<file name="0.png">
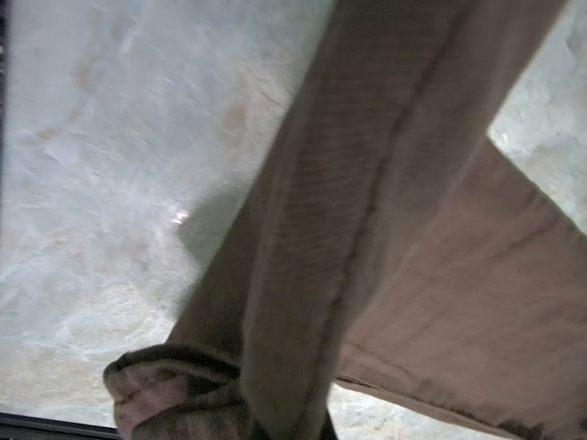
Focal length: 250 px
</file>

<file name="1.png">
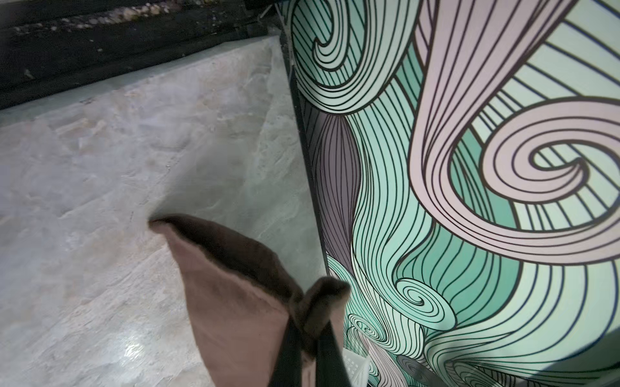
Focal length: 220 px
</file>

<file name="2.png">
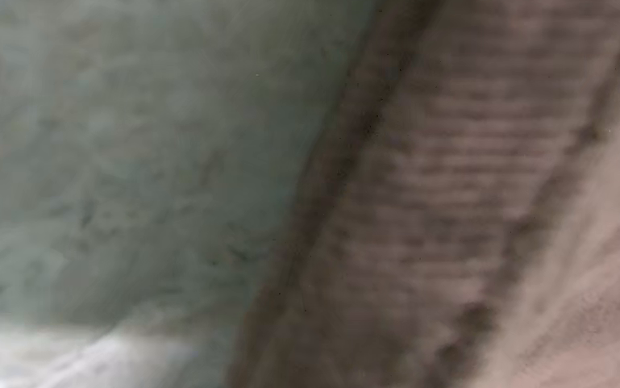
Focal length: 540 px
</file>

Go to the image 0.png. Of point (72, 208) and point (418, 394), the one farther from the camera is point (418, 394).
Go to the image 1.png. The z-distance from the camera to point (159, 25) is 19.7 cm.
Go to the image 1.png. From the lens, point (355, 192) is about 34.1 cm away.
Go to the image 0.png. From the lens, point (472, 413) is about 34.1 cm away.
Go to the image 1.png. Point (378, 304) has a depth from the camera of 50.4 cm.
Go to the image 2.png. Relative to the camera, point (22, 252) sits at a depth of 5.7 cm.
